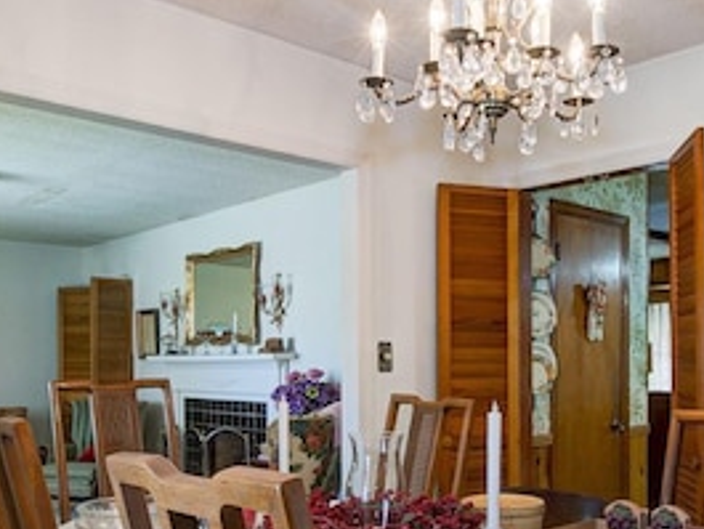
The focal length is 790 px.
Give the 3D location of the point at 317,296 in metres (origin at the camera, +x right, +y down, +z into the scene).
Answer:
(-0.20, 0.22, 5.02)

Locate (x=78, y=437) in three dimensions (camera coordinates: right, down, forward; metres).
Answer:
(-2.45, 1.59, 7.18)

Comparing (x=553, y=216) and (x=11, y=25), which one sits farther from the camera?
(x=553, y=216)

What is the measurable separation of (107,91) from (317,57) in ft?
3.07

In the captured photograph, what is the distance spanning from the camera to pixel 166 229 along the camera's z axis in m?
6.73

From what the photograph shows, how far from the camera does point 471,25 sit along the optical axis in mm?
1757

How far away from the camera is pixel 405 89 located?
3.69 meters

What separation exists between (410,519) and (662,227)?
466cm

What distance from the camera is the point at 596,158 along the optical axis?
11.6 feet

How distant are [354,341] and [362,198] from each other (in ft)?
2.06

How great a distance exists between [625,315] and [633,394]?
0.50 meters

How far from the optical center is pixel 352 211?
11.5ft

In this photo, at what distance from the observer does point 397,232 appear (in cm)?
360

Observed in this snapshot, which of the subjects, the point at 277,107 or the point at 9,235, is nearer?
the point at 277,107

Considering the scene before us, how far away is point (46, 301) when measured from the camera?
7.74 metres

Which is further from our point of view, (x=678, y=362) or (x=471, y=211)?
(x=471, y=211)

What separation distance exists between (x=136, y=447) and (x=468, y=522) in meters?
1.76

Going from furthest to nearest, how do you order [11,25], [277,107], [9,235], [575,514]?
[9,235], [277,107], [11,25], [575,514]

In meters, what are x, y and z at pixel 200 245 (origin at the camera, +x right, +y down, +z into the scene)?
(-1.15, -0.12, 6.27)

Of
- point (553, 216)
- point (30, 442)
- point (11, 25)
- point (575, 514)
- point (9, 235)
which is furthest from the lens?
point (9, 235)

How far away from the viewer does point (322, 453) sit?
4269 millimetres

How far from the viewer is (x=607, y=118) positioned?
11.5 feet

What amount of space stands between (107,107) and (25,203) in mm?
3411
